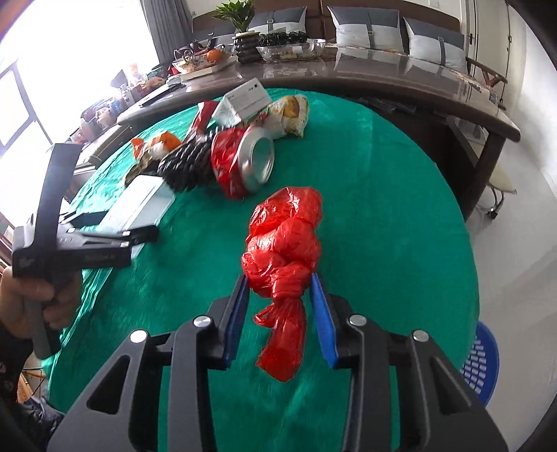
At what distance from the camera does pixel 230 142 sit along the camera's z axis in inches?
7.88

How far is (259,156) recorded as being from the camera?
20.3cm

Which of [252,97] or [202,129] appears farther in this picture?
[202,129]

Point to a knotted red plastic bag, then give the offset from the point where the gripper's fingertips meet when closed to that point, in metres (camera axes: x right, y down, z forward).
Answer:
(284, 243), offset (0.003, -0.029, -0.010)

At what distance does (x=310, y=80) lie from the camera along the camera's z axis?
373mm

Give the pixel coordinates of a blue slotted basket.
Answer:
(480, 362)

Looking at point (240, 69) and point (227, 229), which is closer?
point (227, 229)

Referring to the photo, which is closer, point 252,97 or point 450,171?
point 252,97

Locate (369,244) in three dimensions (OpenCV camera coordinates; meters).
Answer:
(0.076, 0.012, 0.164)

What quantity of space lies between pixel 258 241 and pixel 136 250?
14.7 centimetres

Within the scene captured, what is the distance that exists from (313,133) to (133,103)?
1.268 metres

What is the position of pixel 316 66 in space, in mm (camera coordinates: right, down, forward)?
(104, -433, 438)

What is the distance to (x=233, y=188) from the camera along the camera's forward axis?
0.192 metres

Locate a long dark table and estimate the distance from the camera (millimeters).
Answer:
[383, 77], 359 millimeters

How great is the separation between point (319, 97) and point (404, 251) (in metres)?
0.344

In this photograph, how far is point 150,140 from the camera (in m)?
0.275

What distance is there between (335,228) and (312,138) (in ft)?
0.494

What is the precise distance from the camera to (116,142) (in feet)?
2.275

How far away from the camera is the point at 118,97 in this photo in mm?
823

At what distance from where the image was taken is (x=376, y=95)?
35.4 centimetres
